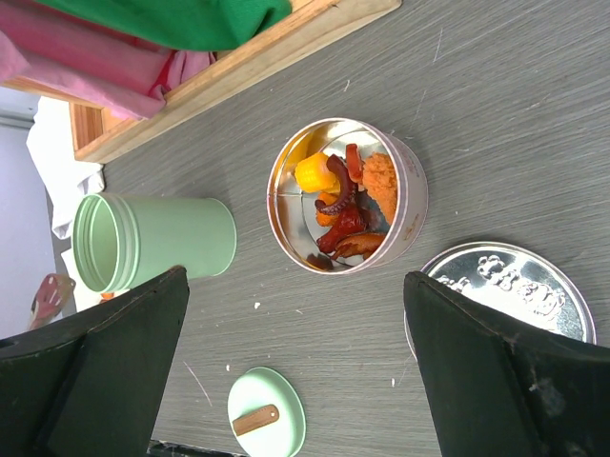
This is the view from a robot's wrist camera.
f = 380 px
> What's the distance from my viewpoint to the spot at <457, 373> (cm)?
approx. 10.0 centimeters
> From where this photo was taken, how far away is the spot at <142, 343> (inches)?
approx. 4.2 inches
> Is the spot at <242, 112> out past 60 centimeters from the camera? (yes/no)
no
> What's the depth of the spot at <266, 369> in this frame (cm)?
approx. 45.3 centimeters
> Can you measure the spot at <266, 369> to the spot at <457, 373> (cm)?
approx. 38.4 centimeters
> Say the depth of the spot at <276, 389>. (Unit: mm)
approx. 425 millimeters
